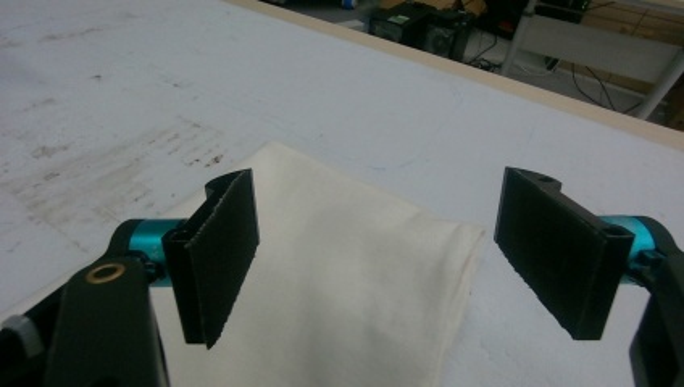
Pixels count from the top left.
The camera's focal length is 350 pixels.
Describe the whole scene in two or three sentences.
A cream-colored cloth lies on a scuffed white tabletop, between the two black jaws of a gripper with teal parts. Beyond the table's light tan edge, dark equipment and cables can be seen in the background.
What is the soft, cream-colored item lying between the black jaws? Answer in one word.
Cloth
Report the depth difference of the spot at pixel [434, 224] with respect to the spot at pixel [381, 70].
approximately -0.162 m
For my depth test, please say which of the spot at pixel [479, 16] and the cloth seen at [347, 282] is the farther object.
the spot at pixel [479, 16]
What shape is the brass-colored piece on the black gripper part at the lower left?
It is a round ring.
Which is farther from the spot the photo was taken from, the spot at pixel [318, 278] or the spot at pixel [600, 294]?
the spot at pixel [318, 278]
